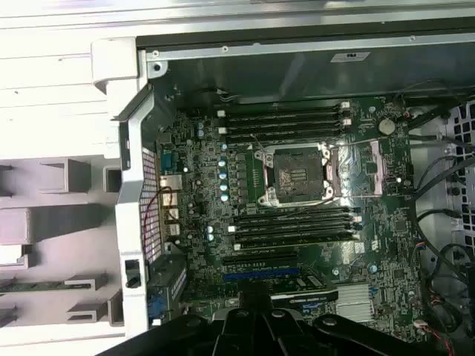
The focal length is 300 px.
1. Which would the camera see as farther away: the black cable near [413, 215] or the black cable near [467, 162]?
black cable near [413, 215]
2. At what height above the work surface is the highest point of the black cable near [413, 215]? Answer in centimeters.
3.1
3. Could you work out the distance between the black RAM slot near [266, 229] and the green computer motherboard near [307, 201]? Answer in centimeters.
6.1
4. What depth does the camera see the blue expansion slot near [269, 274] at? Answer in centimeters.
35.2
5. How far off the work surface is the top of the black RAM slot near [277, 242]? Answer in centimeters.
2.8
